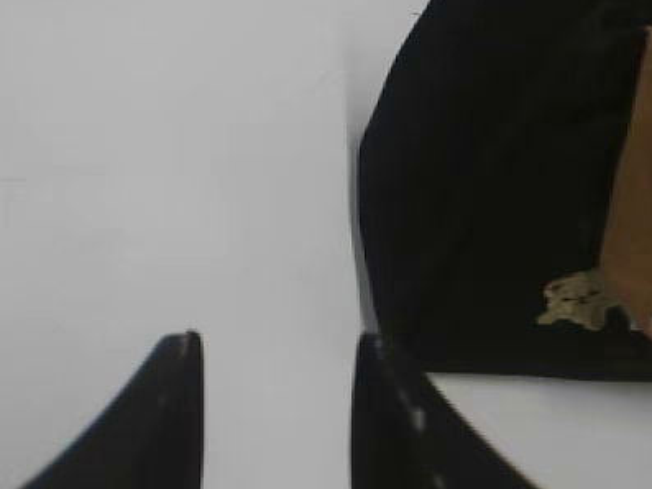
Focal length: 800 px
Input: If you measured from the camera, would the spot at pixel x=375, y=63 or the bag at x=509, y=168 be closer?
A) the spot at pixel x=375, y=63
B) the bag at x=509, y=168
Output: B
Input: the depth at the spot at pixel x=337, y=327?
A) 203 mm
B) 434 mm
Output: B
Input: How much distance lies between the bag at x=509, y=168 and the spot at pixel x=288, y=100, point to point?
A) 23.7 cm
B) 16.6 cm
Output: A
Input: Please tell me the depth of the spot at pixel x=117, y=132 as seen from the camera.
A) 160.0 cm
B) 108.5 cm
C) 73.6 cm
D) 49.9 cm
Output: D
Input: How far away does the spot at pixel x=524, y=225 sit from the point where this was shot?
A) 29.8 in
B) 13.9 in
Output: B
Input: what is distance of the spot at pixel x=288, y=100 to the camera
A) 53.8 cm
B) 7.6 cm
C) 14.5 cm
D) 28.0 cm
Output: A
